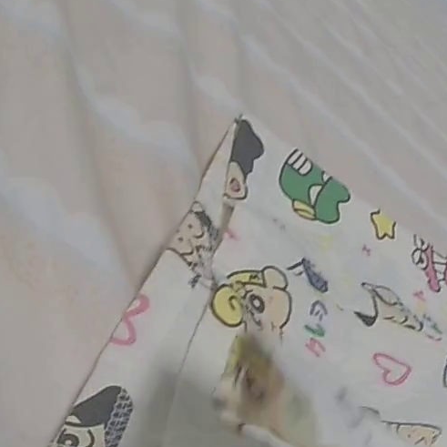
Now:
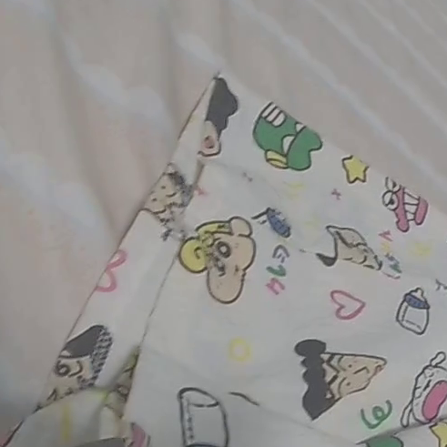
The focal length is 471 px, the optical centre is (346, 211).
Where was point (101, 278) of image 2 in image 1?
[117, 328]
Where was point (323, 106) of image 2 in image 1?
[345, 159]
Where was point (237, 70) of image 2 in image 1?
[258, 116]
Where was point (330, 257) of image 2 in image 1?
[369, 316]
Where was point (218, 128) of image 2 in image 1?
[243, 171]
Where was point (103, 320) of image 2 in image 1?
[120, 380]
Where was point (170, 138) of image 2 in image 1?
[193, 177]
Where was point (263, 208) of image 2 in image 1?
[298, 259]
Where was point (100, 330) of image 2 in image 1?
[117, 393]
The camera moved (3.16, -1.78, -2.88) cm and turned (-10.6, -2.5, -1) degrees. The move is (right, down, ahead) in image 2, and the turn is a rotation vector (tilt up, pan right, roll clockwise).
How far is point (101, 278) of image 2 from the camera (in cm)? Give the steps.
Same point in image 1: (117, 328)
Lens distortion: too large to triangulate
Estimated depth ~ 18.5 cm
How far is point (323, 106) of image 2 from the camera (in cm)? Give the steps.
Same point in image 1: (345, 159)
Lens distortion: small
With the camera's turn undone = (345, 159) rotated by (10.6, 2.5, 1) degrees = (368, 68)
Parallax in x = 368 - 323 = 45 px
Pixels from centre = 368 - 346 = 22 px
Depth = (focal length * move right - pixels from centre * move ahead) / parallax = (471 * 3.16 - 22 * (-2.88)) / 45 = (1488.36 - (-63.36)) / 45 = 1551.72 / 45 = 34.5 cm
